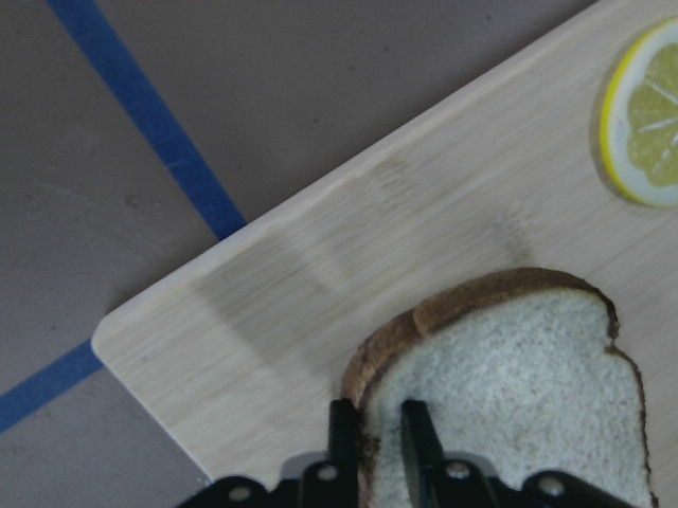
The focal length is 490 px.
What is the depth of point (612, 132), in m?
0.148
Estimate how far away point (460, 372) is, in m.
0.144
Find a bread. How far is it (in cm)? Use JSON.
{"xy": [521, 375], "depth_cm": 14.8}
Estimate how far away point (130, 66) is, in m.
0.131
